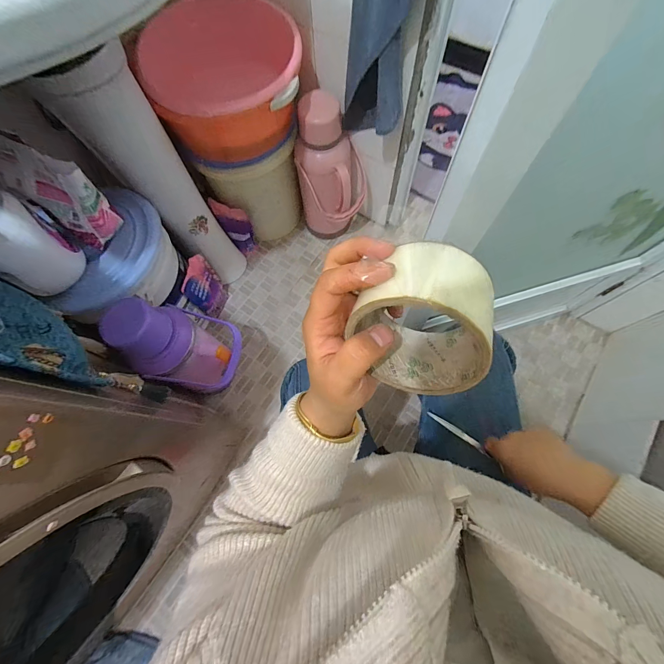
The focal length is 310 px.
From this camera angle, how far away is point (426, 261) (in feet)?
0.599

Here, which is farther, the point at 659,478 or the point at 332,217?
the point at 332,217

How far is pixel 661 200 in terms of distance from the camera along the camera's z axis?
0.425 m

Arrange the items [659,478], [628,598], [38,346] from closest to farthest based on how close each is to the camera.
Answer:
[628,598]
[38,346]
[659,478]

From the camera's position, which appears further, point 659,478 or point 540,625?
point 659,478

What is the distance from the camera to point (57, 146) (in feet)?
1.871

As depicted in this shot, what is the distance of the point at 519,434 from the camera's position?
0.402 metres

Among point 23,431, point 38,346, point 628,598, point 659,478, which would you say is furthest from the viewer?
point 659,478

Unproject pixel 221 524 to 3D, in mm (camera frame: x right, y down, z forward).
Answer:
(-103, 178, 290)

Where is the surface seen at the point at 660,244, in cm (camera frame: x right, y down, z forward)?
(62.7, -16.7, 59.8)

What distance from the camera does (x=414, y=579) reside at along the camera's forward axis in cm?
15.2

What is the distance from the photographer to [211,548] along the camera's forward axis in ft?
0.847

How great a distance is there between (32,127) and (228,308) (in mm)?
564

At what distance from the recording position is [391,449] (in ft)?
2.880

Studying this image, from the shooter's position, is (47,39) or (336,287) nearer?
(336,287)

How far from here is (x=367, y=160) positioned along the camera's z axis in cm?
90.8

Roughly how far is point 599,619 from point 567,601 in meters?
0.011

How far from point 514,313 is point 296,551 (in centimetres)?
80.0

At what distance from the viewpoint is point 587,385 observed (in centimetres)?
88.9

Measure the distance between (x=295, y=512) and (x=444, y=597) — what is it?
0.157 m

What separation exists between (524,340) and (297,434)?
90.1cm

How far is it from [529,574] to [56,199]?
2.576 feet

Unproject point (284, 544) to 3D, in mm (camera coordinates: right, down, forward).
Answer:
(-34, 151, 224)
